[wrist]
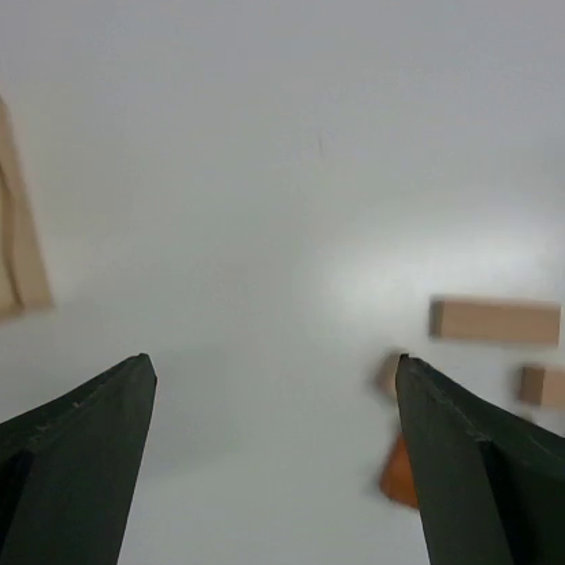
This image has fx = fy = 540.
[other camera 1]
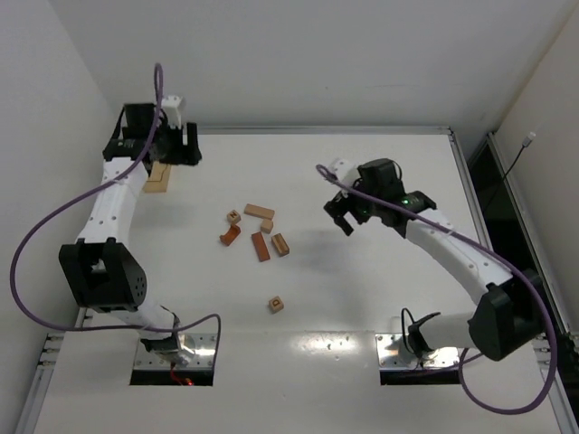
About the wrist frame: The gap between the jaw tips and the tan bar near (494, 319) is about 27.5 cm.
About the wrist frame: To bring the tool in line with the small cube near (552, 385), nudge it right.
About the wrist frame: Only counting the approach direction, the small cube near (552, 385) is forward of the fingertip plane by 10.7 cm.
